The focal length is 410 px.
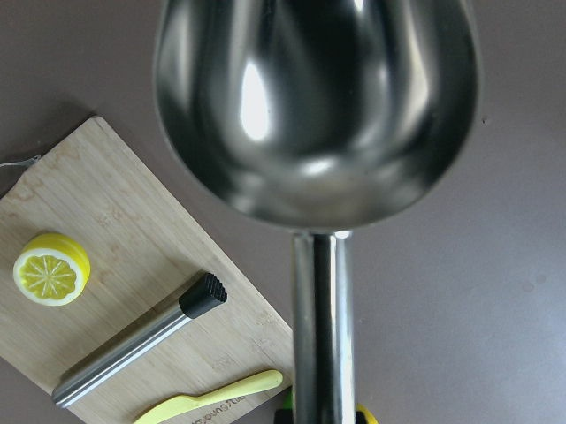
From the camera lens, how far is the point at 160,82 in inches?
5.73

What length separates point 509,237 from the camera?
41.8 centimetres

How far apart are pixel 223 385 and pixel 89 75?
32.6cm

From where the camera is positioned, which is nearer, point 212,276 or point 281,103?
point 281,103

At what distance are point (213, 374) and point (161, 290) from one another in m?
0.112

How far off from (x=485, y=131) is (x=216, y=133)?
325mm

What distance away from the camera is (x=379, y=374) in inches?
18.27

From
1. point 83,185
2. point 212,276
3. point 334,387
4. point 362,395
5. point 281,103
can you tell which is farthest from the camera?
point 362,395

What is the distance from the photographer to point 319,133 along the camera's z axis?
12.9cm

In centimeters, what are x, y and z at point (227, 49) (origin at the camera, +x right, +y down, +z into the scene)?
(-1.8, -5.2, 13.1)

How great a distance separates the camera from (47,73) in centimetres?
33.3

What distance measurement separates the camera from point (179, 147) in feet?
0.464

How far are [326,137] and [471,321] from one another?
15.79 inches

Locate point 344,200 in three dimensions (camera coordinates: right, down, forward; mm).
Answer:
(19, -3, 129)

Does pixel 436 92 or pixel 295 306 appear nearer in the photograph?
pixel 295 306

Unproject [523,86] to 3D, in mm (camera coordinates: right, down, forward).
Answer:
(216, -112, 367)

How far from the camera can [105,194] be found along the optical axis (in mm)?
354

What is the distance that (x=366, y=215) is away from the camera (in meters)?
0.133

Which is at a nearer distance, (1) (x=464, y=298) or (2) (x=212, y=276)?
(2) (x=212, y=276)

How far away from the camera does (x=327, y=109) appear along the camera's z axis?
0.129m

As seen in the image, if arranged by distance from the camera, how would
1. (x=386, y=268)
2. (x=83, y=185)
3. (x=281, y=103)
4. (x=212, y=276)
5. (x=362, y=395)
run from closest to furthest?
1. (x=281, y=103)
2. (x=83, y=185)
3. (x=212, y=276)
4. (x=386, y=268)
5. (x=362, y=395)

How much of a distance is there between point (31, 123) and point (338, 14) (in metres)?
0.317

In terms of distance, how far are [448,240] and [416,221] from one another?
42 millimetres
